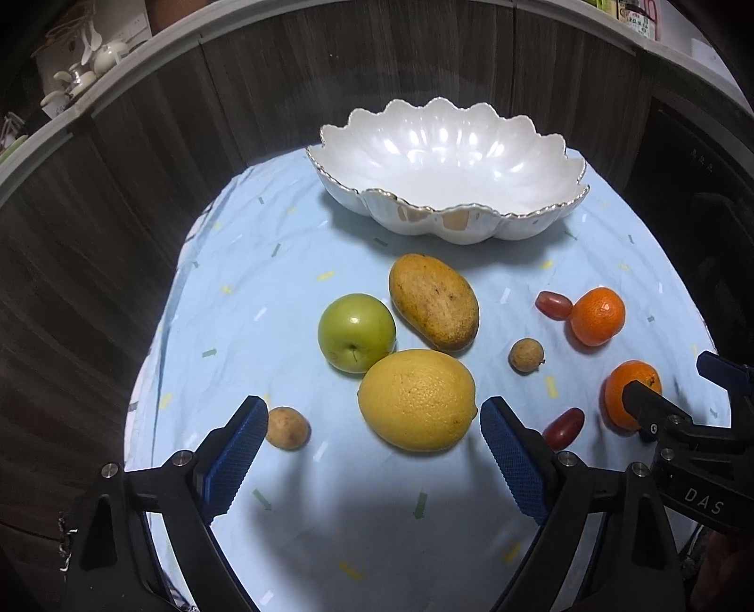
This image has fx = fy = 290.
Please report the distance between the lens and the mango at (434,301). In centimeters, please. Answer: 17.6cm
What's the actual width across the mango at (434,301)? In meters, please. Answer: 0.047m
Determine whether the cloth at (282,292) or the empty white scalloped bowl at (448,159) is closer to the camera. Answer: The cloth
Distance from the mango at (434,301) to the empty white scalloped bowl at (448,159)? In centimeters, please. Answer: 24.4cm
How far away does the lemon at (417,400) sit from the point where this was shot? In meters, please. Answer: 0.124m
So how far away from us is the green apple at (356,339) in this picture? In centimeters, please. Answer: 15.9cm
